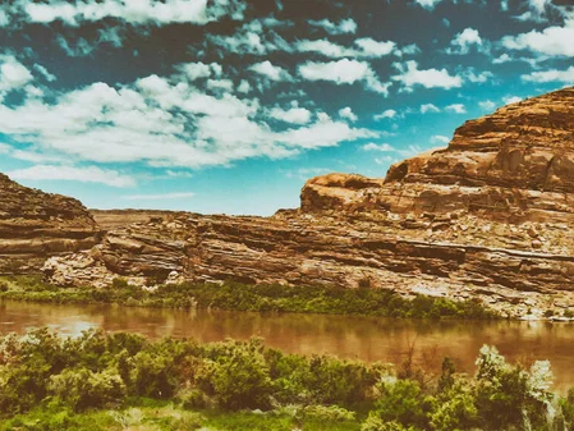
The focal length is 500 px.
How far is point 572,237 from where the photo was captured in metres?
50.5

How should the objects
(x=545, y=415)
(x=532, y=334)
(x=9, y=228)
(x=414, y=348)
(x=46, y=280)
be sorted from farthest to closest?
1. (x=9, y=228)
2. (x=46, y=280)
3. (x=532, y=334)
4. (x=414, y=348)
5. (x=545, y=415)

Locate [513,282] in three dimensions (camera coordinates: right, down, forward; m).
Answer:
(19.40, 5.71, 43.27)

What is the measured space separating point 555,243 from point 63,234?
6609 centimetres

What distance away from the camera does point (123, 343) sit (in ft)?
67.9

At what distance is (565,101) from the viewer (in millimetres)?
61045

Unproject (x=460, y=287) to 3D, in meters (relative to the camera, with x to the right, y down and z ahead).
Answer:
(14.88, 6.14, 43.13)

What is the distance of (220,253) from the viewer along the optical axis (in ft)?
161

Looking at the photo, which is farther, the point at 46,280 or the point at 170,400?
the point at 46,280

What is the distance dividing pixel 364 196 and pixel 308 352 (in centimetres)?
4553

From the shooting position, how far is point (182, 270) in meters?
50.4

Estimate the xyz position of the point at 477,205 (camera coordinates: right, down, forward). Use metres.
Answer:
(21.31, -1.14, 56.40)

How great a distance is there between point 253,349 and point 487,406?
8.55 metres

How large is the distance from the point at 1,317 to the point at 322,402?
1033 inches

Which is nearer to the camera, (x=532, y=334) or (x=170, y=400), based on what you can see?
(x=170, y=400)

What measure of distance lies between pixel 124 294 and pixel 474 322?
2912 cm

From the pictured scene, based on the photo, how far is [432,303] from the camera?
3979cm

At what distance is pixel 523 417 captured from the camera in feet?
47.7

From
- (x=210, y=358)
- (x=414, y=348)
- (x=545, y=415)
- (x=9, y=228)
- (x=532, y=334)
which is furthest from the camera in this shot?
(x=9, y=228)

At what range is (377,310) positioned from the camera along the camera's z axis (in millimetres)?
39500

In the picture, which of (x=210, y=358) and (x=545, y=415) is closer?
(x=545, y=415)

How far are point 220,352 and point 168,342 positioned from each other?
3.05m

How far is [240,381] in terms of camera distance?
1632cm
